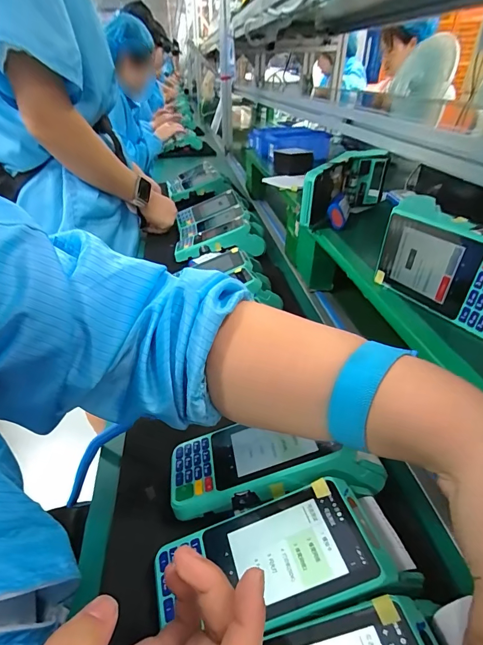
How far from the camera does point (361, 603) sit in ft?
0.58

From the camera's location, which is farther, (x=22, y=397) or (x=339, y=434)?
(x=22, y=397)

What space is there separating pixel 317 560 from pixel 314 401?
3.99 inches

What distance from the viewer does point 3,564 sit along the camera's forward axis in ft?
0.55

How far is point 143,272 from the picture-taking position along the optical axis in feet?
0.82

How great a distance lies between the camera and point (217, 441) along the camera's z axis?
0.31 m

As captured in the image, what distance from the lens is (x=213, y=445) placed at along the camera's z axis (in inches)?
12.06

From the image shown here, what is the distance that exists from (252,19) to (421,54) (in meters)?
0.46

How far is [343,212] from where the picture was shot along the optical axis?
59.9 centimetres

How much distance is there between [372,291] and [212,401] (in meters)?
0.26

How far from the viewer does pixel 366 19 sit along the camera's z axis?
1259 millimetres

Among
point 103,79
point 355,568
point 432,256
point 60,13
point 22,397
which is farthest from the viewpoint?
point 103,79

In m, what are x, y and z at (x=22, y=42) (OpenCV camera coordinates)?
(-0.291, -0.351, 0.557)

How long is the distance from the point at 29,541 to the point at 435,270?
38.5 centimetres

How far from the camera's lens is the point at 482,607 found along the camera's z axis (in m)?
0.15

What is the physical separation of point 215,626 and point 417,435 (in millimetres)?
123

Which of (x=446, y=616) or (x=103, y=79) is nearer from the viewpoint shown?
(x=446, y=616)

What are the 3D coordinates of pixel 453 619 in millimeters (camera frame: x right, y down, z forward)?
(116, 163, 174)

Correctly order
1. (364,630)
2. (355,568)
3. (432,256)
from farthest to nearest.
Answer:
(432,256) > (355,568) > (364,630)

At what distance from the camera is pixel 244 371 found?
0.728 feet

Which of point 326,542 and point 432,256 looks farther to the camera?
point 432,256

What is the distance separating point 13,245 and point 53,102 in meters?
0.56

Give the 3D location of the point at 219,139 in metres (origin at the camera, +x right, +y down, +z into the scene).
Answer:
(-0.142, -1.022, 2.461)
